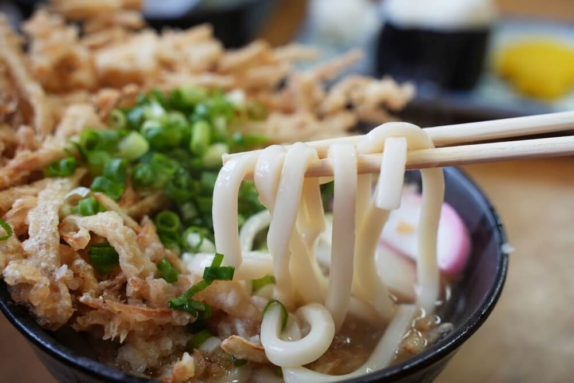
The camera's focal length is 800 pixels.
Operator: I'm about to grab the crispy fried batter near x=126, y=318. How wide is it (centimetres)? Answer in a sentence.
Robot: It measures about 1.3 cm.
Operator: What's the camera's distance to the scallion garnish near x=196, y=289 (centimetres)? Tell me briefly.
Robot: Estimated at 28.6 cm.
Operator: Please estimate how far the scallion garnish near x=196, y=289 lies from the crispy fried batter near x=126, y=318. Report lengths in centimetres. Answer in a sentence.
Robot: I'd say 2.6 cm.
